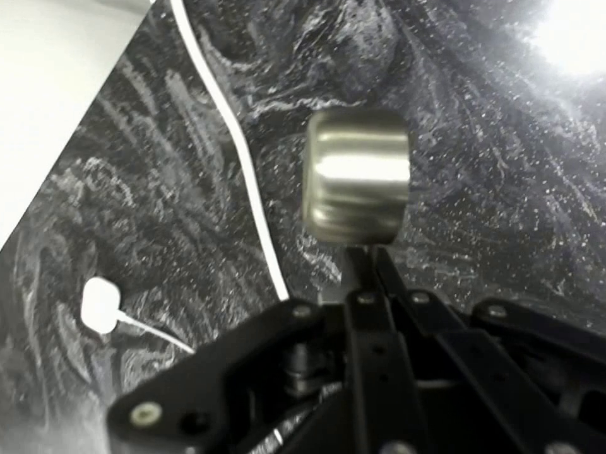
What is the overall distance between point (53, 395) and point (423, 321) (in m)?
0.622

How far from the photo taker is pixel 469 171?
34.8 centimetres

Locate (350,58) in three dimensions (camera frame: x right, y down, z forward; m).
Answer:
(0.037, -0.132, 0.366)

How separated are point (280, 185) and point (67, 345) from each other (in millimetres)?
362

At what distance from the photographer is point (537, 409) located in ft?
0.262

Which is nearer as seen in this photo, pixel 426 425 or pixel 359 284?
pixel 426 425

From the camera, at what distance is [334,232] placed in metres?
0.140

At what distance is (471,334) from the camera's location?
105 millimetres

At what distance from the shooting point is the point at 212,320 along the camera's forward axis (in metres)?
0.464

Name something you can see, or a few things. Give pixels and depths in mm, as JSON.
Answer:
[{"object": "scoop", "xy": [358, 177], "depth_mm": 132}]

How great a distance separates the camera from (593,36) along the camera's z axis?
0.306 m

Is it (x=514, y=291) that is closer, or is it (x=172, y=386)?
(x=172, y=386)

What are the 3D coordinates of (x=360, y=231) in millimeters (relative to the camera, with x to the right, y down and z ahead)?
(17, 1, 138)

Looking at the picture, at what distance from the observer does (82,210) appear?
0.509m

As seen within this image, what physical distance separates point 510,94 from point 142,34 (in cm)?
32.9

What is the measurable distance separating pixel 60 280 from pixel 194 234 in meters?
0.213

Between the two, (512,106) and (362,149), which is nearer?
(362,149)

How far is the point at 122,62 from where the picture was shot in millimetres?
452
